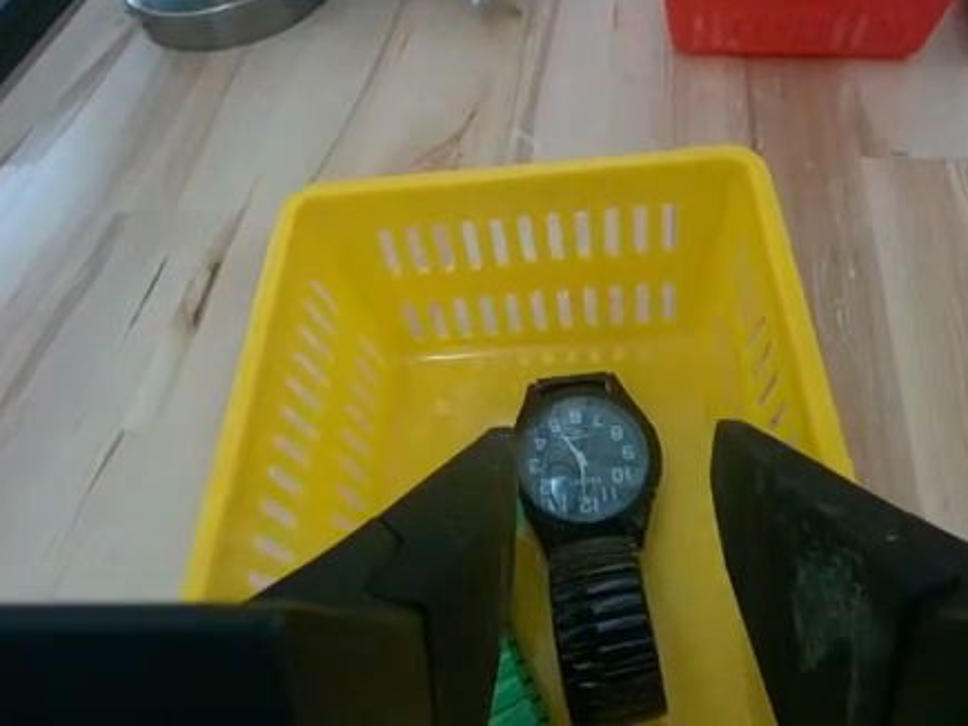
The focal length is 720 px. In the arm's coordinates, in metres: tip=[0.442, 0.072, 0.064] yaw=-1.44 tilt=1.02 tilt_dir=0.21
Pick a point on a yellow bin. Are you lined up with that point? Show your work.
Yellow bin: pixel (350, 279)
Spot straight below the gripper: (637, 571)
Error right in the picture ~ -0.068 m
Error up in the picture ~ 0.072 m
Picture right, in the arm's axes = (cos(yaw), sin(yaw)) = (cos(-1.44), sin(-1.44)) = (0.130, -0.991)
Picture up, in the arm's axes = (-sin(yaw), cos(yaw)) = (0.991, 0.130)
Move = error right * picture right + error up * picture up = -0.068 * (0.130, -0.991) + 0.072 * (0.991, 0.130) = (0.063, 0.077) m
Target = tip + move = (0.442, 0.072) + (0.063, 0.077) = (0.505, 0.149) m
Distance to move = sqrt(0.063**2 + 0.077**2) = 0.099 m
Lined up (within 0.02 m)? 0.099 >= 0.02, so no
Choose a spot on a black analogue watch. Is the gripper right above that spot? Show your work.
Black analogue watch: pixel (588, 466)
Spot straight below the gripper: (637, 571)
Error right in the picture ~ -0.009 m
Error up in the picture ~ 0.024 m
Picture right, in the arm's axes = (cos(yaw), sin(yaw)) = (cos(-1.44), sin(-1.44)) = (0.130, -0.991)
Picture up, in the arm's axes = (-sin(yaw), cos(yaw)) = (0.991, 0.130)
Move = error right * picture right + error up * picture up = -0.009 * (0.130, -0.991) + 0.024 * (0.991, 0.130) = (0.023, 0.012) m
Target = tip + move = (0.442, 0.072) + (0.023, 0.012) = (0.465, 0.084) m
Distance to move = sqrt(0.023**2 + 0.012**2) = 0.026 m
Lined up (within 0.02 m)? 0.026 >= 0.02, so no
